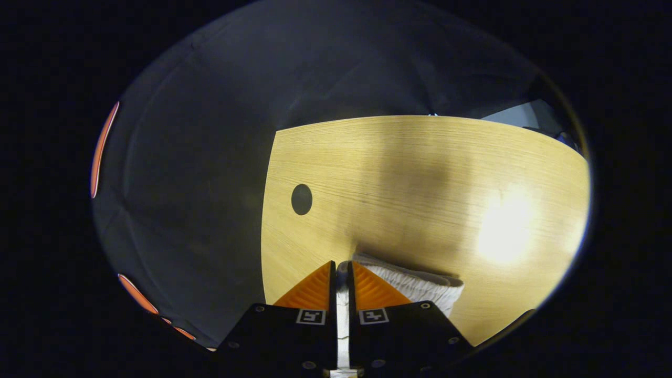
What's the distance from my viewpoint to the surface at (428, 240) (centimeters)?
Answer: 15.2 cm.
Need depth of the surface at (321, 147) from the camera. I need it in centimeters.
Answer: 25.9 cm.
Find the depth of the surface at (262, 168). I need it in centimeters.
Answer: 35.3 cm.
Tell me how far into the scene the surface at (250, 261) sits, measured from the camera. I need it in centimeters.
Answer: 35.2 cm.
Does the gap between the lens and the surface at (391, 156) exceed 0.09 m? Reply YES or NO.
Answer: YES.
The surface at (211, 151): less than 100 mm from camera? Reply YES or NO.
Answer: NO.
